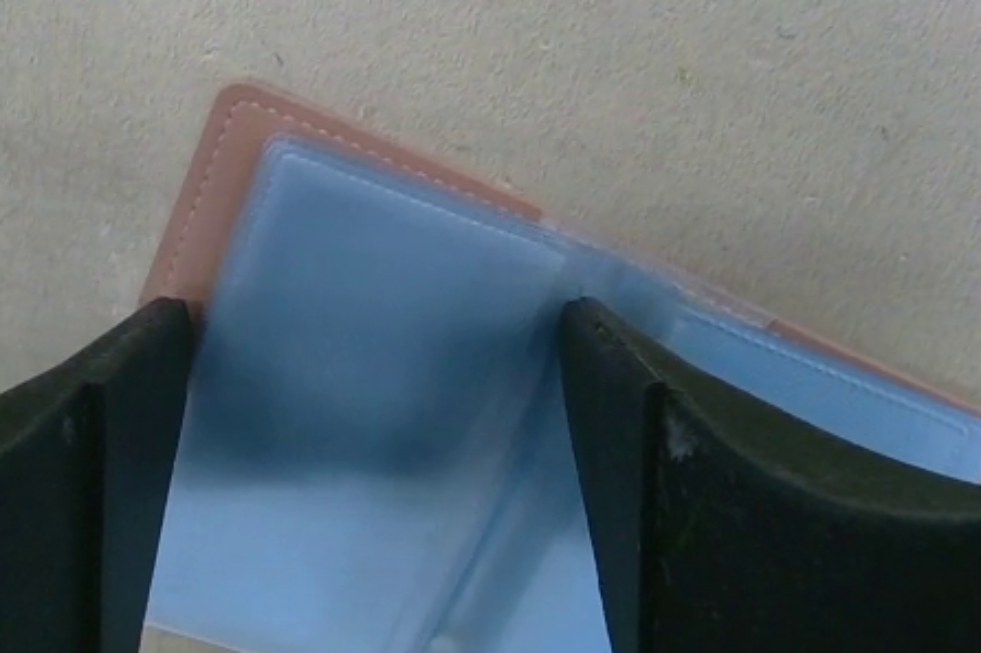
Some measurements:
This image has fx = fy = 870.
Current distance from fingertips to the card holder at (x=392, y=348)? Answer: 0.6 centimeters.
